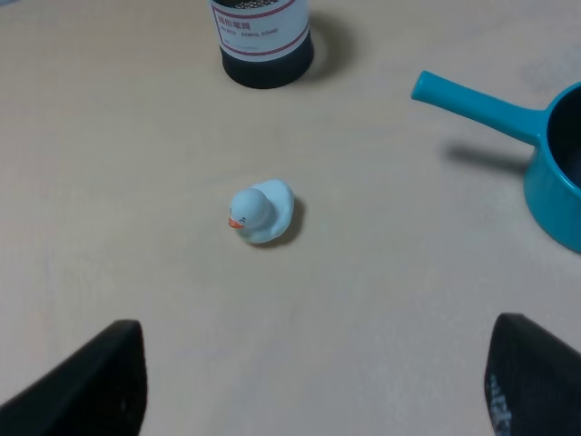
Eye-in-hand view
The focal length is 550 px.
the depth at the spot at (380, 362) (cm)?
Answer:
around 35.7 centimetres
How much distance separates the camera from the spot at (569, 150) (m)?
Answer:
around 0.410 metres
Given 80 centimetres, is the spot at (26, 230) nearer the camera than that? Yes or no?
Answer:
yes
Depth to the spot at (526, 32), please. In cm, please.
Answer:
around 49.0 centimetres
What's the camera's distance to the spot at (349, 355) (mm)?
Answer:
around 361 millimetres
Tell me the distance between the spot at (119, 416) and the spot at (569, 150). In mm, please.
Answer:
around 402 millimetres
